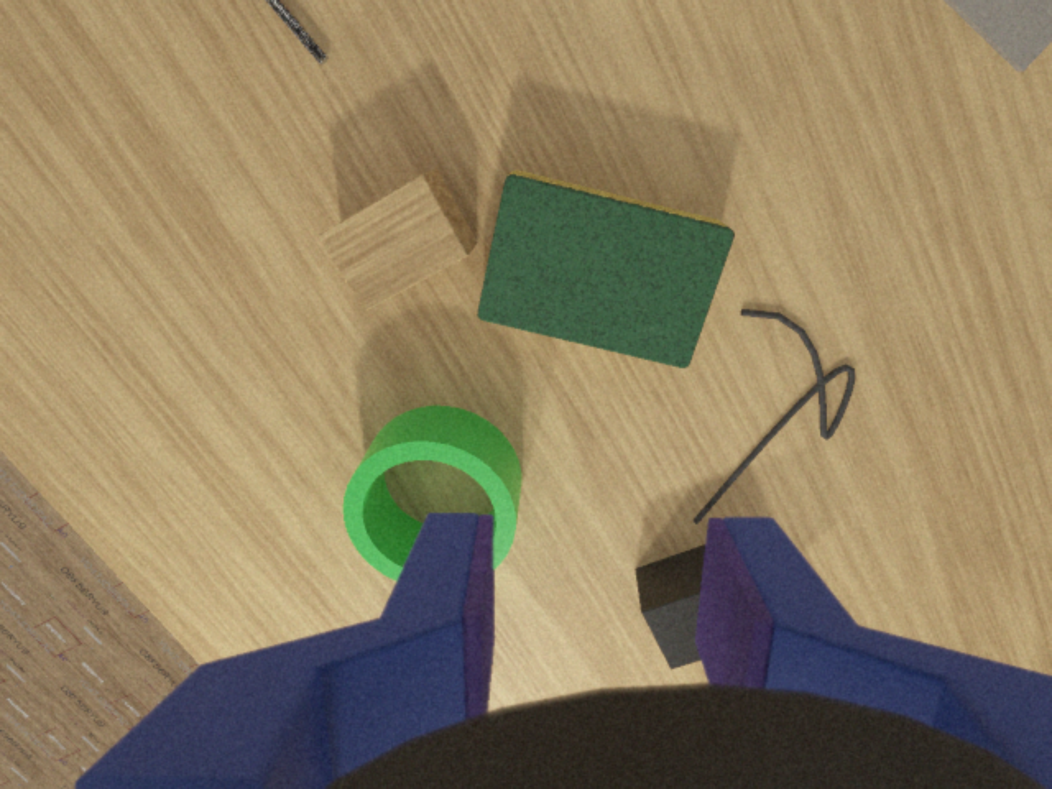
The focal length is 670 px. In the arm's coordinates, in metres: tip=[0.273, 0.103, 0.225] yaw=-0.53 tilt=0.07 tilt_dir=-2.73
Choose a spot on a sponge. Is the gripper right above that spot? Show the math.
Sponge: at (602, 268)
Where the gripper would land: (578, 263)
Gap right in the picture ≈ 0.012 m
Gap up in the picture ≈ -0.002 m
Picture right, in the arm's axes = (cos(yaw), sin(yaw)) = (cos(-0.53), sin(-0.53)) = (0.863, -0.506)
Picture up, in the arm's axes = (-sin(yaw), cos(yaw)) = (0.506, 0.863)
Move = gap right × picture right + gap up × picture up = 0.012 × (0.863, -0.506) + (-0.002) × (0.506, 0.863) = (0.009, -0.008) m
Target = tip + move = (0.273, 0.103) + (0.009, -0.008) = (0.282, 0.095) m
Length of the move = √(0.009² + (-0.008)²) = 0.012 m
Lined up (within 0.02 m)? 0.012 < 0.02, so yes
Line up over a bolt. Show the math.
Bolt: at (298, 30)
Where the gripper would land: (578, 263)
Gap right in the picture ≈ -0.138 m
Gap up in the picture ≈ 0.105 m
Picture right, in the arm's axes = (cos(yaw), sin(yaw)) = (cos(-0.53), sin(-0.53)) = (0.863, -0.506)
Picture up, in the arm's axes = (-sin(yaw), cos(yaw)) = (0.506, 0.863)
Move = gap right × picture right + gap up × picture up = -0.138 × (0.863, -0.506) + 0.105 × (0.506, 0.863) = (-0.066, 0.160) m
Target = tip + move = (0.273, 0.103) + (-0.066, 0.160) = (0.207, 0.263) m
Length of the move = √((-0.066)² + 0.160²) = 0.173 m
Lined up before the move (within 0.02 m)? 0.173 ≥ 0.02, so no
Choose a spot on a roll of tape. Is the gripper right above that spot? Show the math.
Roll of tape: at (438, 441)
Where the gripper would land: (578, 263)
Gap right in the picture ≈ -0.072 m
Gap up in the picture ≈ -0.094 m
Picture right, in the arm's axes = (cos(yaw), sin(yaw)) = (cos(-0.53), sin(-0.53)) = (0.863, -0.506)
Picture up, in the arm's axes = (-sin(yaw), cos(yaw)) = (0.506, 0.863)
Move = gap right × picture right + gap up × picture up = -0.072 × (0.863, -0.506) + (-0.094) × (0.506, 0.863) = (-0.110, -0.045) m
Target = tip + move = (0.273, 0.103) + (-0.110, -0.045) = (0.163, 0.058) m
Length of the move = √((-0.110)² + (-0.045)²) = 0.119 m
Lined up (within 0.02 m)? 0.119 ≥ 0.02, so no
